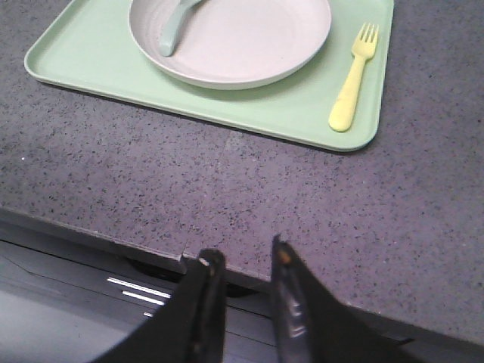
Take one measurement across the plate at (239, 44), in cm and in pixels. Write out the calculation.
Real size ≈ 19.4 cm
Edges: (138, 44), (322, 44)
Size in the image = 322 - 138 = 184 px
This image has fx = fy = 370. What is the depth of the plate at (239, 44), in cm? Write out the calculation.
Depth = focal length * real size / size in the image = 370 * 19.4 / 184 = 39.0 cm
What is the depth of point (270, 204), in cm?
32.5
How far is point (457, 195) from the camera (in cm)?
33.0
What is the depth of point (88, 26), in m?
0.447
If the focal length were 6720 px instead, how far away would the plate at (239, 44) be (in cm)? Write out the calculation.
Depth = focal length * real size / size in the image = 6720 * 19.4 / 184 = 708.5 cm
